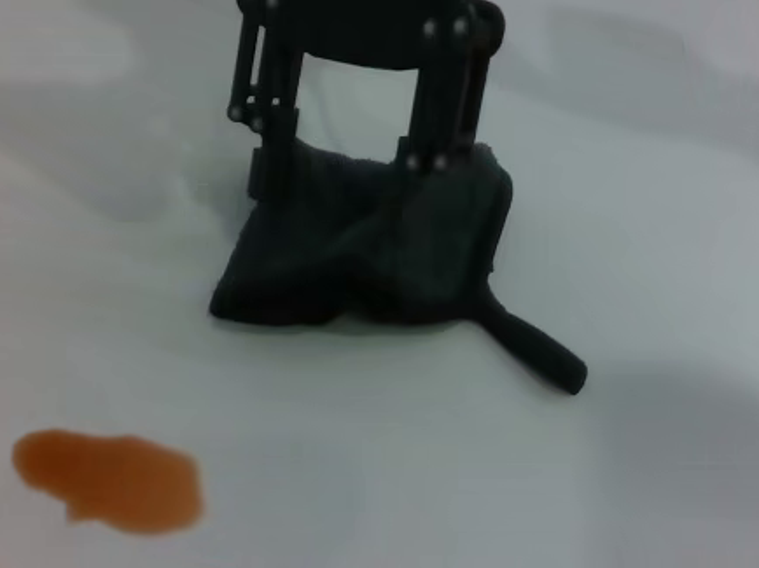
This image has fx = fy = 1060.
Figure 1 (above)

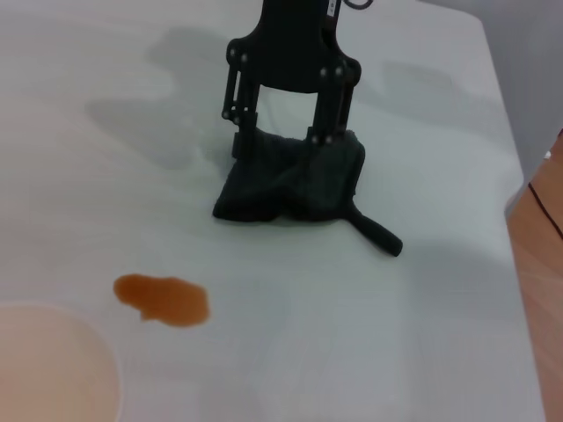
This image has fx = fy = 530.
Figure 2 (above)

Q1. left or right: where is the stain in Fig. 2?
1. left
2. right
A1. 1

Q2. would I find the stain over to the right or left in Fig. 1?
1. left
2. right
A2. 1

